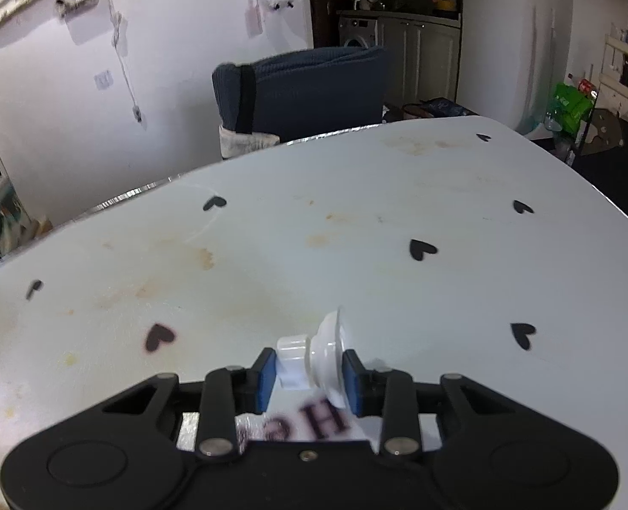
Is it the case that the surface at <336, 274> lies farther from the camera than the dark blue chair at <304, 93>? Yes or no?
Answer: no
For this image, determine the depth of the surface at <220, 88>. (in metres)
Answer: Maybe 0.544 metres.
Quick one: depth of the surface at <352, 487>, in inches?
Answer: I'd estimate 1.7 inches.
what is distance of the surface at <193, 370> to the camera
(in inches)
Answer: It's 8.0 inches away.
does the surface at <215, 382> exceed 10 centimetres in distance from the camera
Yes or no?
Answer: no
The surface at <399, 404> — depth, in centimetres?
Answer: Maybe 7.1 centimetres.
